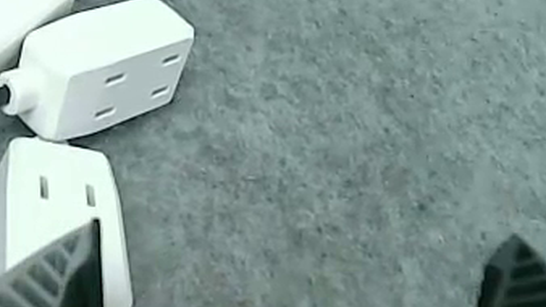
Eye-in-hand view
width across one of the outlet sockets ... 3.2cm
